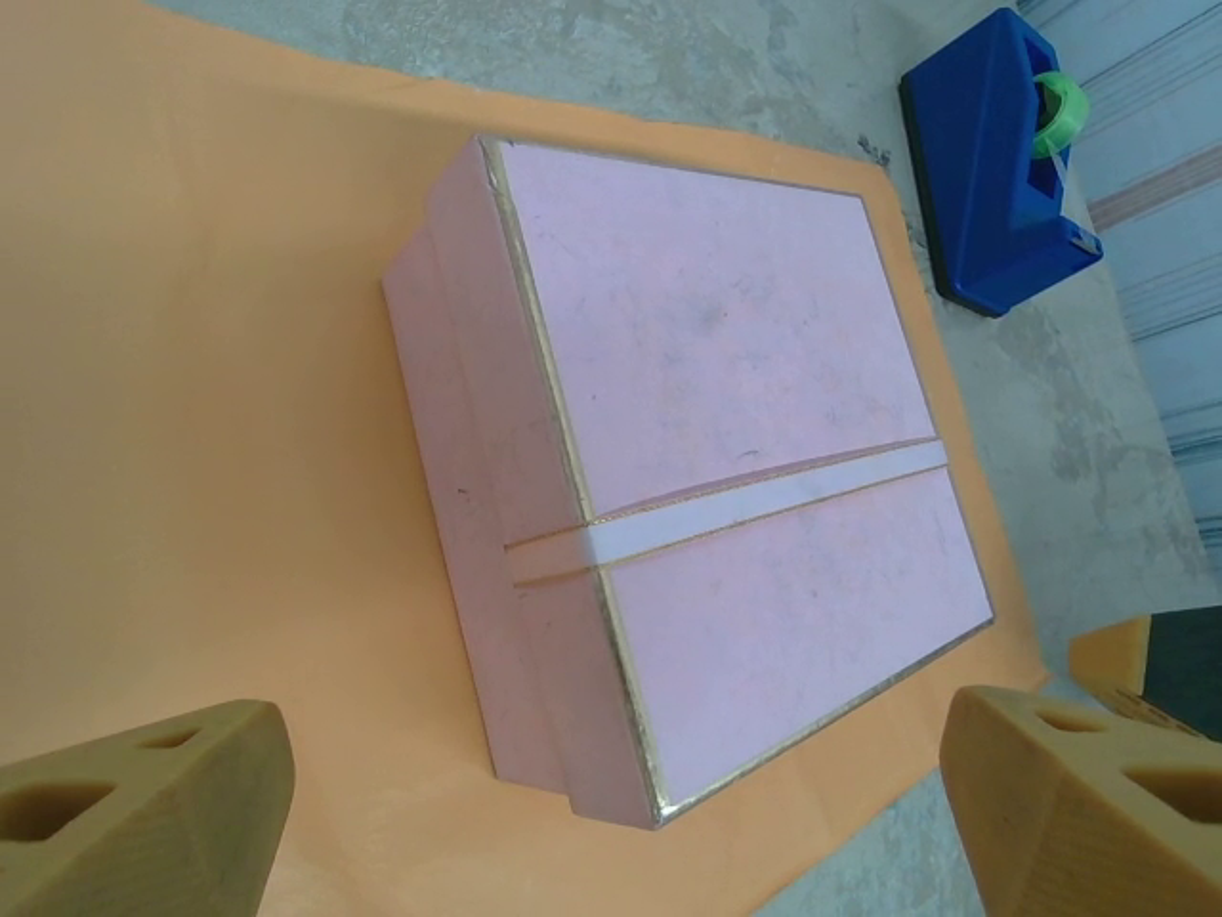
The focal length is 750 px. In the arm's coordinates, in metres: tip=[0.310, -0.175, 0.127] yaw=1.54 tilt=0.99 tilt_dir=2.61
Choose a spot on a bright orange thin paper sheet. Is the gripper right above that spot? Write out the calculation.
Bright orange thin paper sheet: at (218, 535)
Going straight down, the gripper lands at: (336, 728)
Gap right in the image ≈ -0.033 m
Gap up in the image ≈ 0.042 m
Image right, in the arm's axes = (cos(yaw), sin(yaw)) = (cos(1.54), sin(1.54)) = (0.031, 1.000)
Image up, in the arm's axes = (-sin(yaw), cos(yaw)) = (-1.000, 0.031)
Move = gap right · image right + gap up · image up = -0.033 · (0.031, 1.000) + 0.042 · (-1.000, 0.031) = (-0.043, -0.032) m
Goal = tip + move = (0.310, -0.175) + (-0.043, -0.032) = (0.267, -0.207) m
Distance to move = √((-0.043)² + (-0.032)²) = 0.054 m
Lined up (within 0.02 m)? 0.054 ≥ 0.02, so no
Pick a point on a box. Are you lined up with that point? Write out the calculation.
Box: at (707, 543)
Going straight down, the gripper lands at: (336, 728)
Gap right in the image ≈ 0.056 m
Gap up in the image ≈ 0.040 m
Image right, in the arm's axes = (cos(yaw), sin(yaw)) = (cos(1.54), sin(1.54)) = (0.031, 1.000)
Image up, in the arm's axes = (-sin(yaw), cos(yaw)) = (-1.000, 0.031)
Move = gap right · image right + gap up · image up = 0.056 · (0.031, 1.000) + 0.040 · (-1.000, 0.031) = (-0.038, 0.057) m
Goal = tip + move = (0.310, -0.175) + (-0.038, 0.057) = (0.272, -0.118) m
Distance to move = √((-0.038)² + 0.057²) = 0.069 m
Lined up (within 0.02 m)? 0.069 ≥ 0.02, so no
